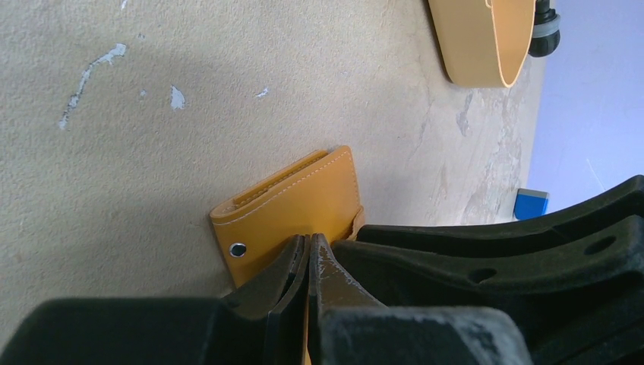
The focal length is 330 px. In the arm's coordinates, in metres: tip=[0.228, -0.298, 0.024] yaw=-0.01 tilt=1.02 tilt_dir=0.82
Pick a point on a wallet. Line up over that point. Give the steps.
Wallet: pixel (302, 201)
Going straight down, the gripper lands at: (309, 240)
Gap right in the image ≈ 0.002 m
Gap up in the image ≈ 0.017 m
Image right, in the arm's axes = (cos(yaw), sin(yaw)) = (cos(-0.01), sin(-0.01)) = (1.000, -0.010)
Image up, in the arm's axes = (-sin(yaw), cos(yaw)) = (0.010, 1.000)
Move = gap right · image right + gap up · image up = 0.002 · (1.000, -0.010) + 0.017 · (0.010, 1.000) = (0.002, 0.017) m
New position = tip + move = (0.228, -0.298) + (0.002, 0.017) = (0.230, -0.281) m
Length of the move = √(0.002² + 0.017²) = 0.017 m
Lined up to begin with (within 0.02 m)? 0.017 < 0.02, so yes
